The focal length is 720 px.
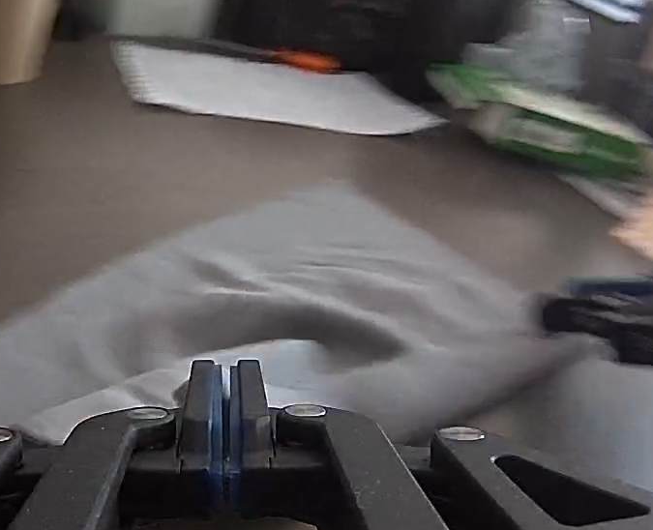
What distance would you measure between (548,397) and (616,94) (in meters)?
0.540

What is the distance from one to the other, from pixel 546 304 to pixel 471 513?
276mm

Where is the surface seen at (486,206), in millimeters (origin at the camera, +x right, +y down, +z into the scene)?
(112, -40, 499)

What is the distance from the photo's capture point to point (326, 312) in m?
0.317

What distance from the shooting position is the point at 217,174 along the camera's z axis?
41.6 cm

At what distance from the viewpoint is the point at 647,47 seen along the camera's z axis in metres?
0.705

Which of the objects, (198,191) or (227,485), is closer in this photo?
(227,485)

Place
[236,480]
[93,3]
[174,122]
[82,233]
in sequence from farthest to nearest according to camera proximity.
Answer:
1. [93,3]
2. [174,122]
3. [82,233]
4. [236,480]

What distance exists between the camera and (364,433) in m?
0.101

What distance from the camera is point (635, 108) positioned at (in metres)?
0.735

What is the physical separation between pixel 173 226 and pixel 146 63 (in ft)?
0.821

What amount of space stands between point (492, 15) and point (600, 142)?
1.285 feet

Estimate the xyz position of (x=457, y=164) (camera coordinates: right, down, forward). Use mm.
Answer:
(101, -75, 549)

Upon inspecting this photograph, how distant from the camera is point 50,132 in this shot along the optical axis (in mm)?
399

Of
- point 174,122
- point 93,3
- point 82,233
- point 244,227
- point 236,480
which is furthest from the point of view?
point 93,3

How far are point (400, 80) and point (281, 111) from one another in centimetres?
18.3

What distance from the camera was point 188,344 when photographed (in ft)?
0.911

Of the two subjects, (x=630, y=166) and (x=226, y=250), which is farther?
(x=630, y=166)

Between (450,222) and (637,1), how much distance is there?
0.450m

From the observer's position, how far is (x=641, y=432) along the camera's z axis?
12.57 inches

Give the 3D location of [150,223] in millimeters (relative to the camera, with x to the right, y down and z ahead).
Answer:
(-86, -20, 347)

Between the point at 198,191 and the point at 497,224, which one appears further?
the point at 497,224

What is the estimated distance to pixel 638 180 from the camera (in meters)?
0.637
